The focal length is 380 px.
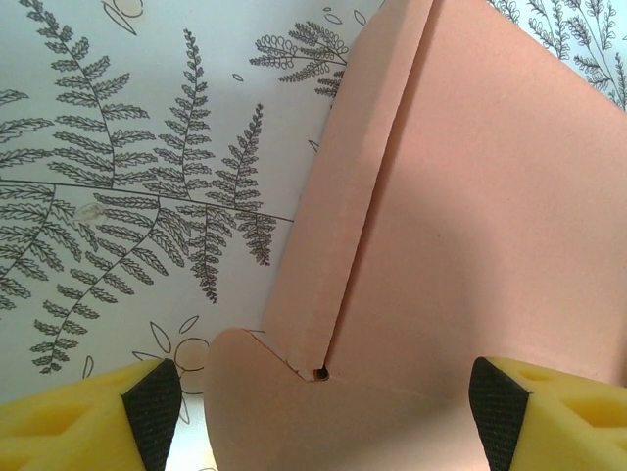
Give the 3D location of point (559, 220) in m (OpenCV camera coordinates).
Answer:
(0.074, -0.005, 0.115)

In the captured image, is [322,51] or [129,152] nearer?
[129,152]

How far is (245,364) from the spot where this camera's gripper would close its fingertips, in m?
0.022

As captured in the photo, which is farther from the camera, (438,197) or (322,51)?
(322,51)

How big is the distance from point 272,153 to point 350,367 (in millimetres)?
68

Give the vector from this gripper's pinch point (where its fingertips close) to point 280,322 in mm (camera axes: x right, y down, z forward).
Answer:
(-12, -11, 9)

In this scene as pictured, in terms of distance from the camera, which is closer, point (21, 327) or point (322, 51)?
point (21, 327)

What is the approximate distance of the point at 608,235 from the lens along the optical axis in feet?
0.410

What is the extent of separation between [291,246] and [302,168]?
2.6 centimetres

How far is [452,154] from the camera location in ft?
0.318

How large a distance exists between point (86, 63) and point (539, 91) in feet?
0.407

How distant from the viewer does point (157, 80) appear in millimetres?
106

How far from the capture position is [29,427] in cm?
6.6

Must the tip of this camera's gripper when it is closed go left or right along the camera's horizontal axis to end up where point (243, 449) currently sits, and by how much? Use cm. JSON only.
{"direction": "left", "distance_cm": 2.1}

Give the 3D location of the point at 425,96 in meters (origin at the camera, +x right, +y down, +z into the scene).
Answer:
(0.026, -0.034, 0.092)

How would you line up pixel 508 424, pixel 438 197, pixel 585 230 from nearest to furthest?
pixel 508 424
pixel 438 197
pixel 585 230

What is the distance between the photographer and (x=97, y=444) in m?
0.061

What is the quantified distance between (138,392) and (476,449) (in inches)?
3.63

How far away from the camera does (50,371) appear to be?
9.9 cm

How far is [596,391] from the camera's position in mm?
70

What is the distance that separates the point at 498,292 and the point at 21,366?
0.128 metres

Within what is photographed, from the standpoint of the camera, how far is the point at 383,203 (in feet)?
0.295

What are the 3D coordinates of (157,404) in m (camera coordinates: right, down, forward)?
(-0.035, 0.037, 0.082)

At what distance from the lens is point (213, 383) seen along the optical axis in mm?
110

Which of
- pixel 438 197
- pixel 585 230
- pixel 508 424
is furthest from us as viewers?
pixel 585 230

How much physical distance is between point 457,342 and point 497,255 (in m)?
0.027

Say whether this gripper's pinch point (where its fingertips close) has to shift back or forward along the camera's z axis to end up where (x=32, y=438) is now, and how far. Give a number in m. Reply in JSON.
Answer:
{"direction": "back", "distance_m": 0.035}
